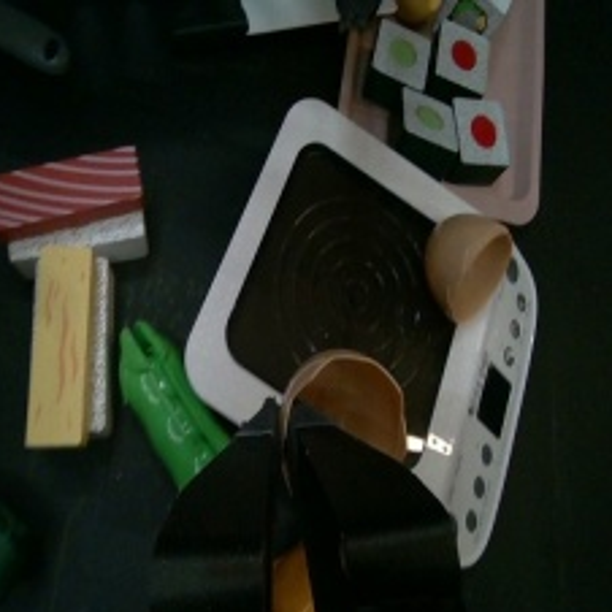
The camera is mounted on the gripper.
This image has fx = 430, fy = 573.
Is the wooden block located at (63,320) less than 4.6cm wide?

yes

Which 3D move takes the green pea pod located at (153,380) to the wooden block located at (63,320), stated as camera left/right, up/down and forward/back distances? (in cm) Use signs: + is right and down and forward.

(-4.1, -2.1, -0.2)

